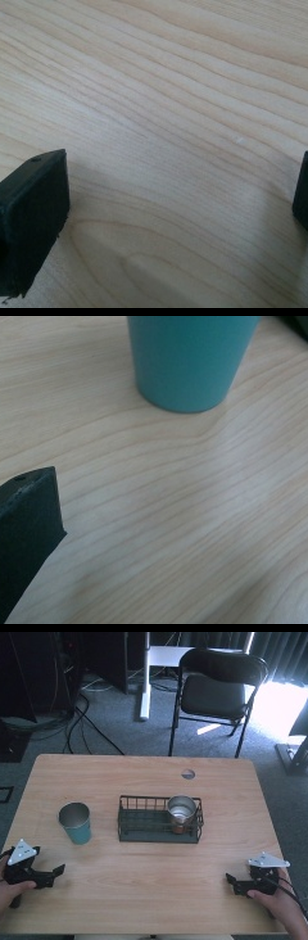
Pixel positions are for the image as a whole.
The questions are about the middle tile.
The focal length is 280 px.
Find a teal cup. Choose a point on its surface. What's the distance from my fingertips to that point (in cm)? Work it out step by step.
Where the fingertips would meet: pixel (194, 488), depth ~ 11.4 cm
Teal cup: pixel (189, 360), depth ~ 13.3 cm
Forward = object depth - fingertip depth = 13.3 - 11.4 = 1.9 cm
Right of the fingertips ~ -0.1 cm
Down from the fingertips ~ -6.0 cm
Distance = sqrt(forward**2 + right**2 + down**2) = sqrt(1.9**2 + (-0.1)**2 + (-6.0)**2) = 6.3 cm
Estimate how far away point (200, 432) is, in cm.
15.7
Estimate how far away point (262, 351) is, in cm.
20.9
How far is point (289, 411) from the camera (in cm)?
17.3
